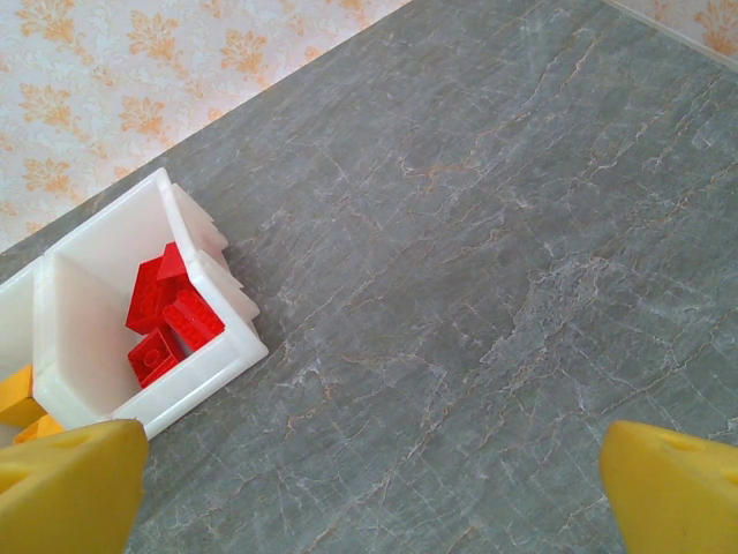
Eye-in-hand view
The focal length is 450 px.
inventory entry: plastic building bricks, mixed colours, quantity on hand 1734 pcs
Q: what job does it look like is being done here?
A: it looks like toy bricks are being sorted into bins by colour.
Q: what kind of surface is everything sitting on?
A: a grey marble-look surface
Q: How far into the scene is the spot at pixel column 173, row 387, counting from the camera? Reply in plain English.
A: The camera sees the spot at pixel column 173, row 387 at a depth of 30.3 cm.
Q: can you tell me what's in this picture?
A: white plastic bins holding red and yellow-orange toy bricks sit on a grey marbled surface by a floral wall, with two yellow gripper fingers at the bottom edge.
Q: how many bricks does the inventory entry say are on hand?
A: 1734 pcs
